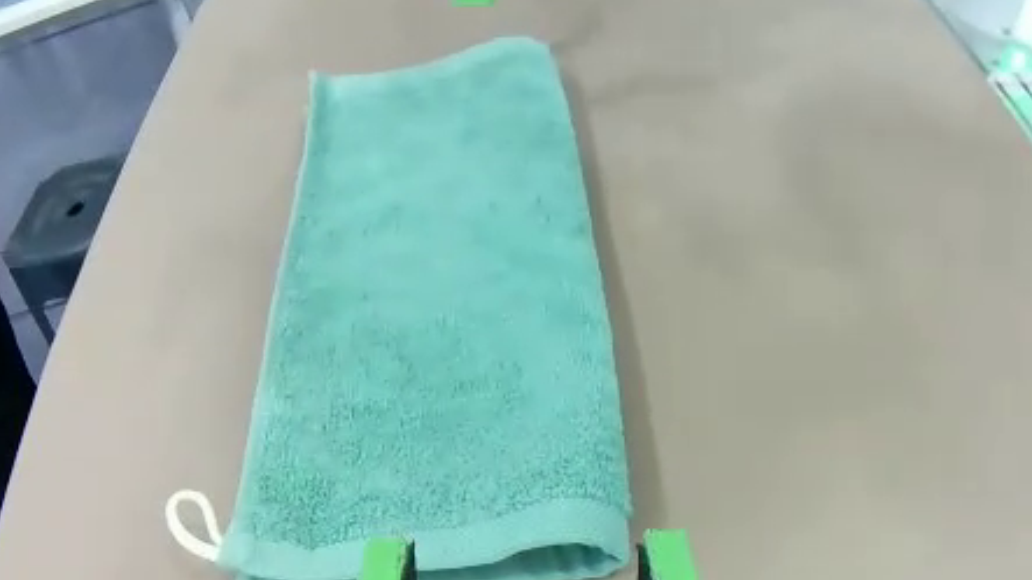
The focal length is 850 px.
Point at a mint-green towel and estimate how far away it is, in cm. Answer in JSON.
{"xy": [434, 406], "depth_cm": 38.2}
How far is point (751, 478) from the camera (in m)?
0.34
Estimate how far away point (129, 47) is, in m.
2.58
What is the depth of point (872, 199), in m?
0.43
